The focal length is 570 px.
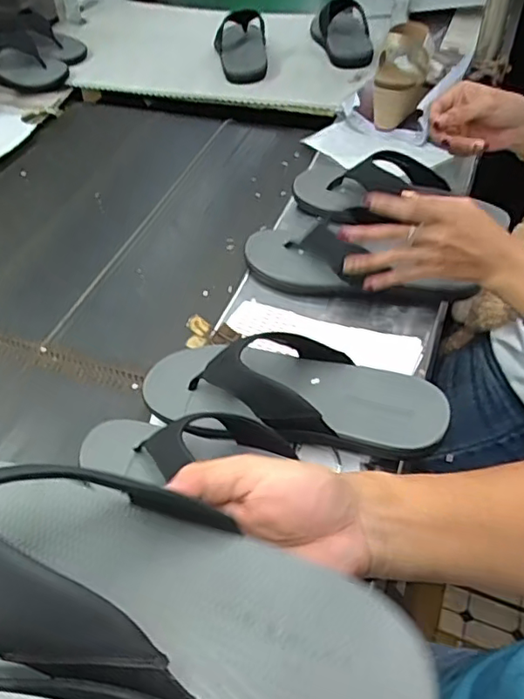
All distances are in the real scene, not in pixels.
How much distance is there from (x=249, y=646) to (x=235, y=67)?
1146 millimetres

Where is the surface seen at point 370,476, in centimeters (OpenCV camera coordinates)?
(6.1, 7.2, 32.3)

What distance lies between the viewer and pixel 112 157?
99.0 cm

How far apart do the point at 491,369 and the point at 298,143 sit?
0.492 metres

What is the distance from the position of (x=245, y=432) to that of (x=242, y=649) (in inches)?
10.73

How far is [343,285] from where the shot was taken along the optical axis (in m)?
0.677

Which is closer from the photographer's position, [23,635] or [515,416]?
[23,635]

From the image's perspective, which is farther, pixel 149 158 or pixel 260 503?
pixel 149 158

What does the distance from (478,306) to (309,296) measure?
23.8 centimetres

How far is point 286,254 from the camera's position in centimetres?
73.7

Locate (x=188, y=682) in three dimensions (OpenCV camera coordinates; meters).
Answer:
(-0.025, 0.116, 0.189)

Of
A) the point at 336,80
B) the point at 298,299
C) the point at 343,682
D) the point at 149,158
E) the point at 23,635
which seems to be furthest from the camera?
the point at 336,80

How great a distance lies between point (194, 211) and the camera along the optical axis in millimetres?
883

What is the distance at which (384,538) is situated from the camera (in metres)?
0.302

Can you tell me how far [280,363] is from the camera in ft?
1.885

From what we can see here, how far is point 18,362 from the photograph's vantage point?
0.655m

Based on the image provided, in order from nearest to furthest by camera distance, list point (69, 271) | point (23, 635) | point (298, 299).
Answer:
1. point (23, 635)
2. point (298, 299)
3. point (69, 271)

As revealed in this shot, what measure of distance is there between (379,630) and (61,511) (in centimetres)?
14.5

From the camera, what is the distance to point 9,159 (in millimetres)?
992

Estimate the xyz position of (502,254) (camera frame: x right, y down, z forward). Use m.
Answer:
(0.237, -0.092, 0.593)

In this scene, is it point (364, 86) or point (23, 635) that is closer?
point (23, 635)

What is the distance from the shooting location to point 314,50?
1249 mm

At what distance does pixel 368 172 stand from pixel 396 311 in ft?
0.726
